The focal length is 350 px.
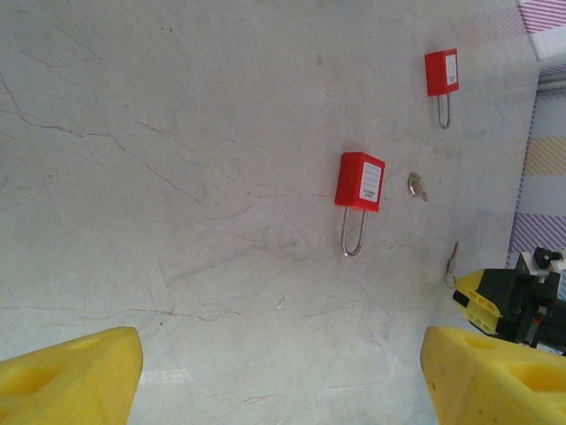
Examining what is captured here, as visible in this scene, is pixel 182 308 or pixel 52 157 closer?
pixel 52 157

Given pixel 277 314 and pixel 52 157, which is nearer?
pixel 52 157

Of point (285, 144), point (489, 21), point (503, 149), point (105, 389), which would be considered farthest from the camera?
point (503, 149)

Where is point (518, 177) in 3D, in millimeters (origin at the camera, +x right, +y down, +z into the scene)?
(473, -71, 676)

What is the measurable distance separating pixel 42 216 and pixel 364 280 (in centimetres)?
27.0

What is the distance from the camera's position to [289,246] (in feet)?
0.862

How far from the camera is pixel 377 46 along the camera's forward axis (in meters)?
0.317

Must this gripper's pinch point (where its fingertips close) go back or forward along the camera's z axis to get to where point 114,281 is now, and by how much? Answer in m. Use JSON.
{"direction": "forward", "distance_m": 0.086}

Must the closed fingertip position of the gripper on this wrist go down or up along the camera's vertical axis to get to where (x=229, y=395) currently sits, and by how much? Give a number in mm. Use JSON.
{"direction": "down", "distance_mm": 89}

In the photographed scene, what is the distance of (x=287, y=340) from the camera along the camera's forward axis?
27.1 cm

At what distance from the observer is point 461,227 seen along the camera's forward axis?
49.5cm

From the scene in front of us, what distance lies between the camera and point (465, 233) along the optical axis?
508mm

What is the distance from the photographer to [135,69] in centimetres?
17.6

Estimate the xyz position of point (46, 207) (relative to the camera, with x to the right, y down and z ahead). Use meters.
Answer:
(-0.104, -0.003, 0.155)

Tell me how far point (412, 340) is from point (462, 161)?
0.825 ft

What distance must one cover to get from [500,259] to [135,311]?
0.670 meters

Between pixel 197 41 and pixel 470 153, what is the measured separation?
0.437 m

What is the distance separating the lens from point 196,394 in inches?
8.60

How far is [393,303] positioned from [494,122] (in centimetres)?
37.5

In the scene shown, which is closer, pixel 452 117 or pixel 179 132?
pixel 179 132

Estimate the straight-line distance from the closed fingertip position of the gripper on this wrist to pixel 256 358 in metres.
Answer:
0.172

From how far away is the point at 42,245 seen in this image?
0.155m

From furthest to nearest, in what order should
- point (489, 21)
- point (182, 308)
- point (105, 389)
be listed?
point (489, 21) > point (182, 308) > point (105, 389)

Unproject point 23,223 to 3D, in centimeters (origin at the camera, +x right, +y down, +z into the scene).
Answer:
(-11.1, 0.4, 15.0)

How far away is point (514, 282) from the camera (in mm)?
385

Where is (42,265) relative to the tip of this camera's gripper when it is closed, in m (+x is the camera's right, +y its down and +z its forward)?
(-0.108, -0.012, 0.064)

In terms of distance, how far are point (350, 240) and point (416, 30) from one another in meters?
0.235
